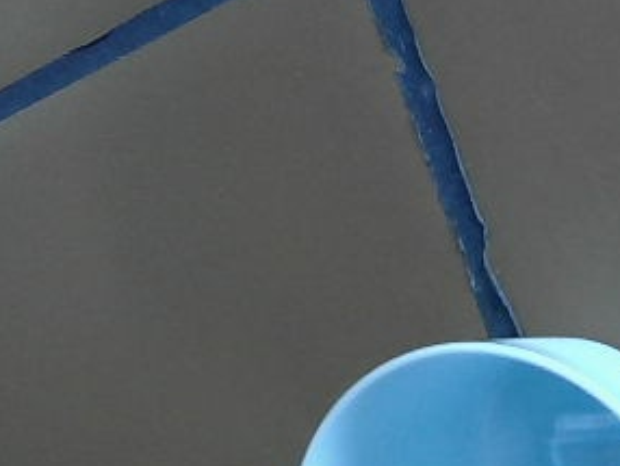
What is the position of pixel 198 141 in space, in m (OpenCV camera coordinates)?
(-0.033, -0.027, 0.304)

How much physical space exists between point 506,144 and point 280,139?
0.068 m

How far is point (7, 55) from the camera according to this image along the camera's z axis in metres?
0.336

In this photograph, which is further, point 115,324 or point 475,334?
point 115,324

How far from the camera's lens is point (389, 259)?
0.277 metres

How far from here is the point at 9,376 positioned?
1.118 feet

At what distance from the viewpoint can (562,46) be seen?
0.252m

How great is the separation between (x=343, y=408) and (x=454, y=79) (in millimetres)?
108

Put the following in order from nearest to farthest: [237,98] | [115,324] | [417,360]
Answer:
[417,360] < [237,98] < [115,324]

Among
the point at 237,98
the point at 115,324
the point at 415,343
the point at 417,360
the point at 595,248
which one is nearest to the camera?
the point at 417,360

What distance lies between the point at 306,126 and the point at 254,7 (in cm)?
3.9

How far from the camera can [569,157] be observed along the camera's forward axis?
0.829 ft

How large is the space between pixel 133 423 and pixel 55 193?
7.7 cm

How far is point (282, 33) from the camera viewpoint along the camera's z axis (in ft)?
0.948

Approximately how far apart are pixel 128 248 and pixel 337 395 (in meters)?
0.081

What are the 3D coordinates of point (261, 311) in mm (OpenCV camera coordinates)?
(-14, 23, 296)

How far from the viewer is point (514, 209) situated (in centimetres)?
26.0

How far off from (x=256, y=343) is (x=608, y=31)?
0.133m

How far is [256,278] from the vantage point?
297 millimetres

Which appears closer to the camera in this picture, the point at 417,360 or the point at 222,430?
the point at 417,360

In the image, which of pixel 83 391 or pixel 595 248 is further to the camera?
pixel 83 391

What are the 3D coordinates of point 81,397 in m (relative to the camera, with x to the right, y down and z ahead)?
(-0.071, 0.052, 0.328)

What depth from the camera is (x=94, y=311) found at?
1.063 ft
